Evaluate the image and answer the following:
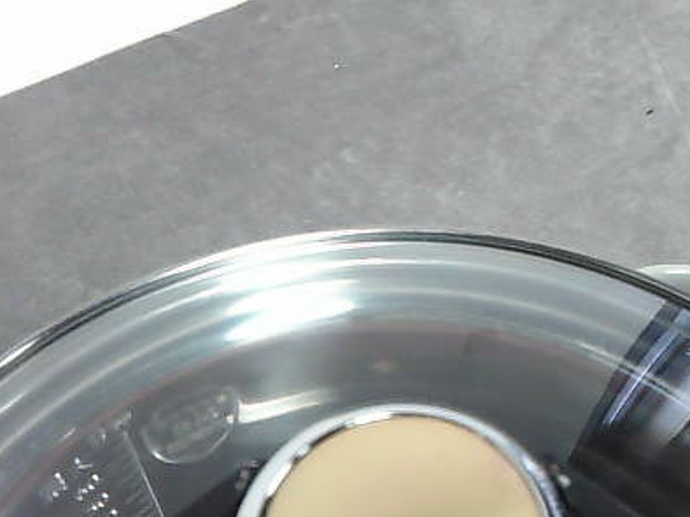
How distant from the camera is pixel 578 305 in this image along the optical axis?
169 millimetres

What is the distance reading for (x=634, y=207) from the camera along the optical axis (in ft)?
1.418

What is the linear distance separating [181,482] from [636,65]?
1.530 feet

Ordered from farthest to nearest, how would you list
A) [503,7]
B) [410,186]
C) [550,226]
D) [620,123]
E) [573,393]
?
[503,7]
[620,123]
[410,186]
[550,226]
[573,393]

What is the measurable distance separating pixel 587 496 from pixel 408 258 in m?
0.083

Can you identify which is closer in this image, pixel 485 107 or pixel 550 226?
pixel 550 226

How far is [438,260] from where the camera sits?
18.1 centimetres

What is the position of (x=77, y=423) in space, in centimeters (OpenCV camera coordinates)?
(-5.4, 3.3, 16.3)

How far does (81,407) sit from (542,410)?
9.5 centimetres

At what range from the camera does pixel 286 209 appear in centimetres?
44.4

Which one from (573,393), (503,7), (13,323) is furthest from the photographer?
(503,7)

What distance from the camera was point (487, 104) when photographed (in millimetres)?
507

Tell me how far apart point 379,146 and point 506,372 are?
326 millimetres

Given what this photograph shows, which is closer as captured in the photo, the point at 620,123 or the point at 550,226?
the point at 550,226

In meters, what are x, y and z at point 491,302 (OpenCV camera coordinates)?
(0.032, 0.010, 0.174)

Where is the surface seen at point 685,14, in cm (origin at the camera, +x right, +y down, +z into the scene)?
(24.4, -17.4, 57.3)

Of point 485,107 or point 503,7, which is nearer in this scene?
point 485,107

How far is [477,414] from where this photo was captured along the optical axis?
0.167 m

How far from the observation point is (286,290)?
180 mm

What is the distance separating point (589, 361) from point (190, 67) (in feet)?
1.441

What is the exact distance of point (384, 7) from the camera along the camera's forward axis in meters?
0.597

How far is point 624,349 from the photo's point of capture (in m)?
0.163

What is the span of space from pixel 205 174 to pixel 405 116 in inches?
5.04
